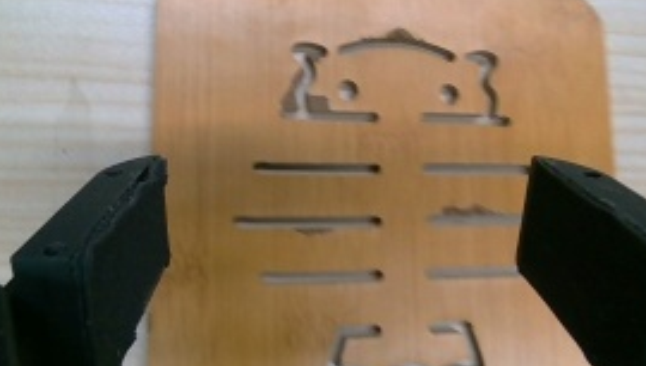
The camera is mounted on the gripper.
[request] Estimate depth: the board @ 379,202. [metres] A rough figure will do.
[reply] Its depth is about 0.15 m.
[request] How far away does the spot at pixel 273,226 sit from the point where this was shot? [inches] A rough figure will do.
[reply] 6 in, roughly.
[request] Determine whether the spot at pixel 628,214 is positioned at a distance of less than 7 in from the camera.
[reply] yes
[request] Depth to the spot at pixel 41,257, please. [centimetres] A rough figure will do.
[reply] About 6 cm from the camera.
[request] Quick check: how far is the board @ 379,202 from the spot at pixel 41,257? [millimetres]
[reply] That's roughly 104 mm.
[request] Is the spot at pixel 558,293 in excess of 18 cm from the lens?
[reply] no
